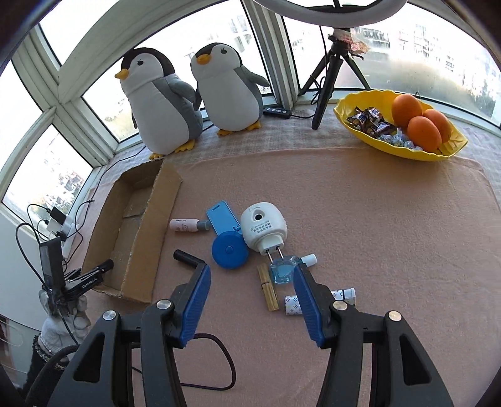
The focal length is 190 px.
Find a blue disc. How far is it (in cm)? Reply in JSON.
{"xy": [230, 250], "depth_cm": 24.6}
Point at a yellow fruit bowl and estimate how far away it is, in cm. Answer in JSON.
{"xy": [379, 99], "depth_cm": 29.3}
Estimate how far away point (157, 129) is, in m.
0.39
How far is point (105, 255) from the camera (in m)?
0.32
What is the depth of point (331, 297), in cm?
8.1
